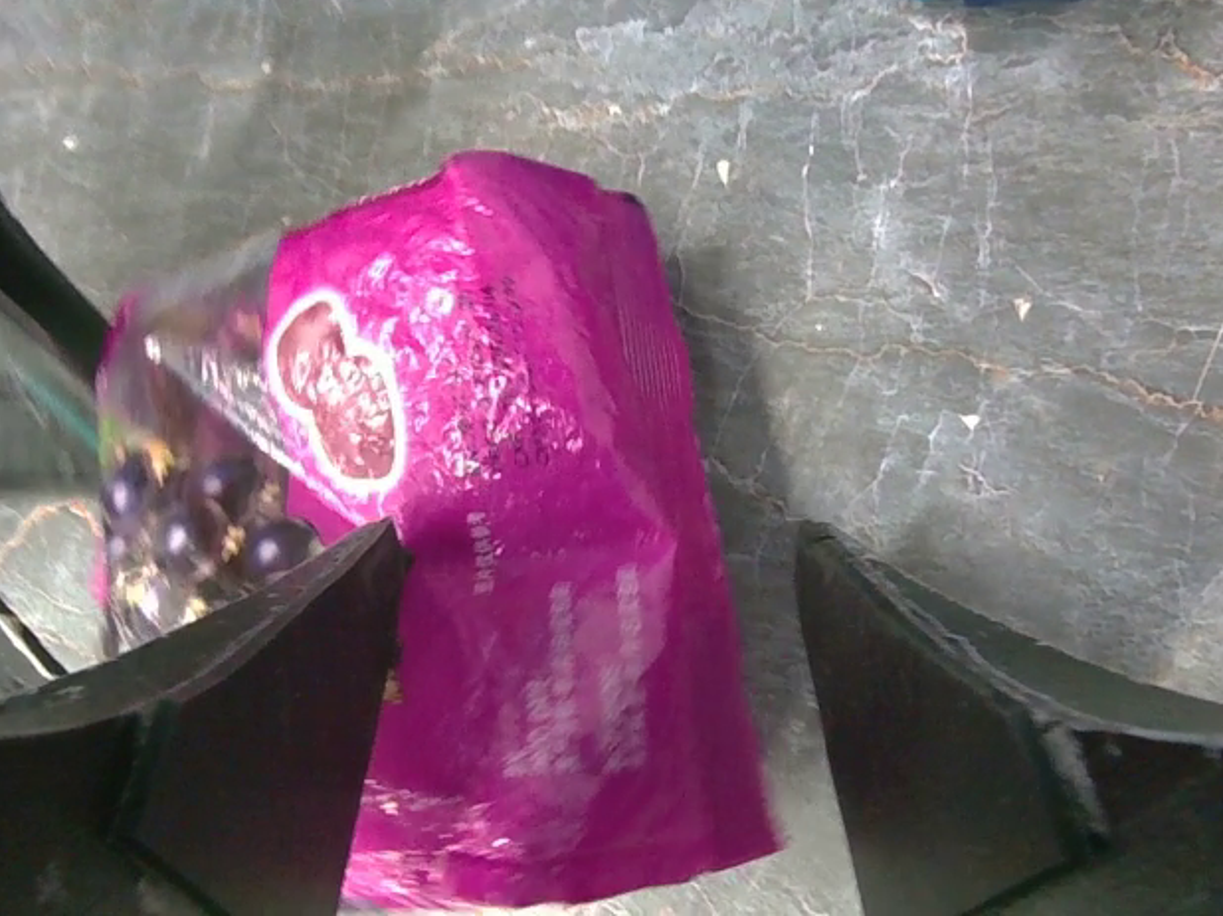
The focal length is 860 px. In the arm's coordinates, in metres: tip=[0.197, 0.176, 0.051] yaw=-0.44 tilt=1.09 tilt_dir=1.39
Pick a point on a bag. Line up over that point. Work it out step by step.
Bag: pixel (503, 461)
Where the gripper would land: (596, 540)
Gap right in the image: about -0.005 m
Gap up in the image: about 0.011 m
Image right, in the arm's axes = (cos(yaw), sin(yaw)) = (cos(-0.44), sin(-0.44)) = (0.905, -0.426)
Image up, in the arm's axes = (-sin(yaw), cos(yaw)) = (0.426, 0.905)
Move = gap right * image right + gap up * image up = -0.005 * (0.905, -0.426) + 0.011 * (0.426, 0.905) = (0.000, 0.012) m
Target = tip + move = (0.197, 0.176) + (0.000, 0.012) = (0.197, 0.188) m
Distance to move = sqrt(0.000^2 + 0.012^2) = 0.012 m
Lined up already (within 0.02 m)? 0.012 < 0.02, so yes
